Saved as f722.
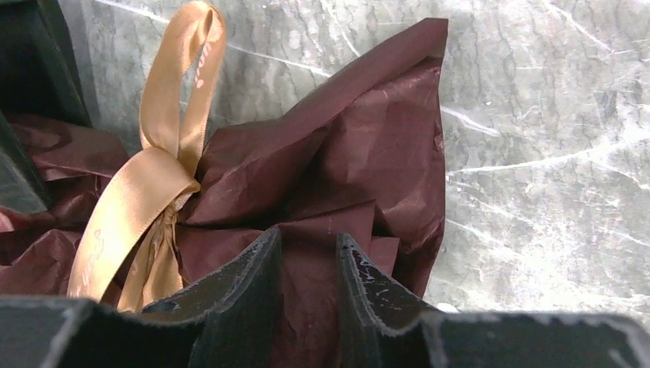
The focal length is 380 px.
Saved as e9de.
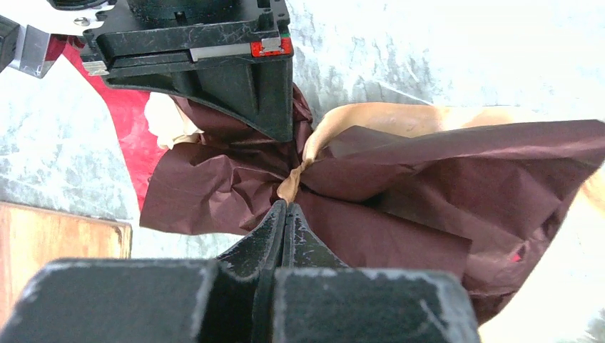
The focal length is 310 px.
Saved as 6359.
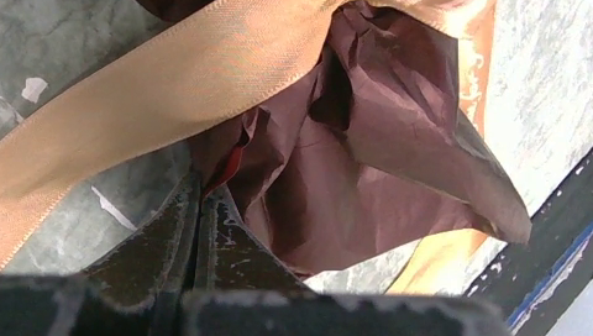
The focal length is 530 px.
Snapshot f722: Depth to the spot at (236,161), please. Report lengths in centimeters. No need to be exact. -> Roughly 17 cm from the viewpoint.
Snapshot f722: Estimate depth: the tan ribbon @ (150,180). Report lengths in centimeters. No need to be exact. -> Roughly 16 cm from the viewpoint.
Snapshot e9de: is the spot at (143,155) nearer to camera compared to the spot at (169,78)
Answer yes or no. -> no
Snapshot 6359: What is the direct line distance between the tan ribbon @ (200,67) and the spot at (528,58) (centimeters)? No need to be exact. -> Somewhere around 21 cm.
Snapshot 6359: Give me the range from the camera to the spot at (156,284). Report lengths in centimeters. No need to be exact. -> Roughly 7 cm.
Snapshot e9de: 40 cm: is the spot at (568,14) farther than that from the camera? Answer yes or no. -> no
